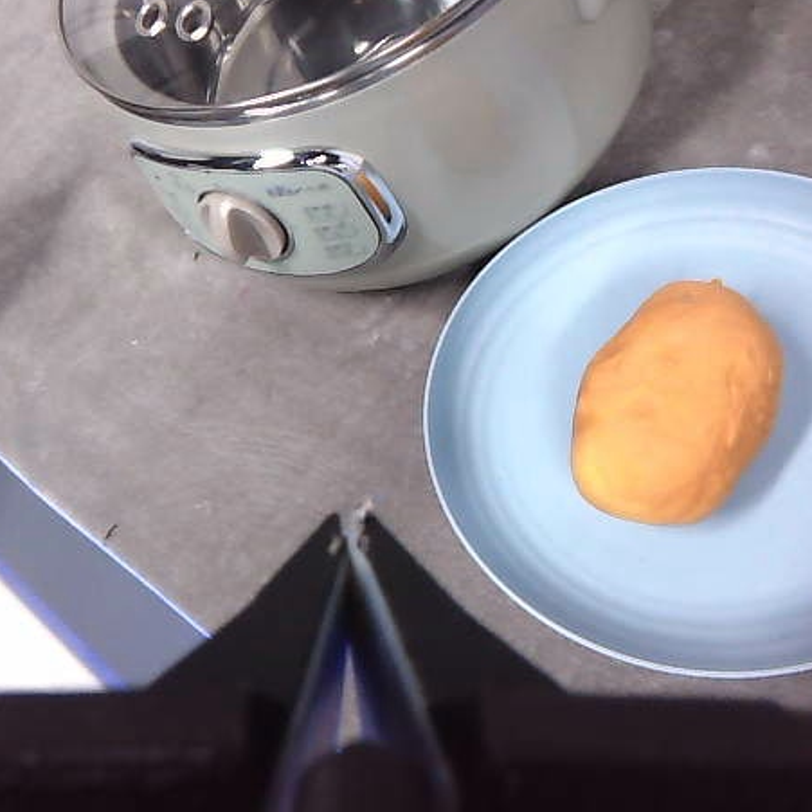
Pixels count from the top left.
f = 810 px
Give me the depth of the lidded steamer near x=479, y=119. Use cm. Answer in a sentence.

Relative to the camera, the lidded steamer near x=479, y=119 sits at a depth of 29.9 centimeters.

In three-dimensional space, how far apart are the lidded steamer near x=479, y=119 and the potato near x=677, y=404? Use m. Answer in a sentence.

The lidded steamer near x=479, y=119 and the potato near x=677, y=404 sit about 0.124 meters from each other.

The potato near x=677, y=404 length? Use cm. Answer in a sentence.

The longest visible dimension of the potato near x=677, y=404 is 8.7 centimeters.

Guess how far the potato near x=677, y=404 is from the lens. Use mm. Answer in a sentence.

Relative to the camera, the potato near x=677, y=404 sits at a depth of 264 millimeters.

